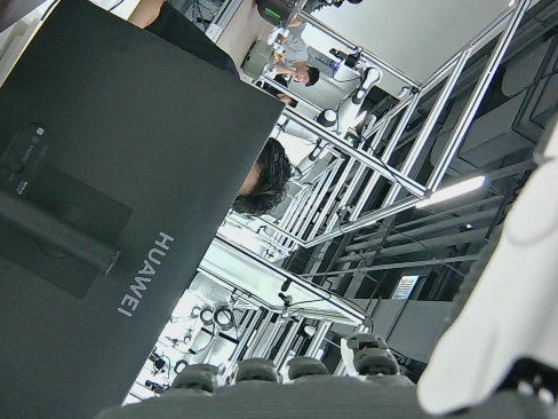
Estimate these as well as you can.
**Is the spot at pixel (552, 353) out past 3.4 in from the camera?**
Yep.

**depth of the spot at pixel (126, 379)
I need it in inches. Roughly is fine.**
It's roughly 24 in from the lens.

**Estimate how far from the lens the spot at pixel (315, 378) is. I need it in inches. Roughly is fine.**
I'd estimate 6 in.

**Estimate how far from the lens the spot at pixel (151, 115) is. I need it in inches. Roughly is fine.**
I'd say 25 in.

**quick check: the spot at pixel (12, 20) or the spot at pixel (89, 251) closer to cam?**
The spot at pixel (89, 251).

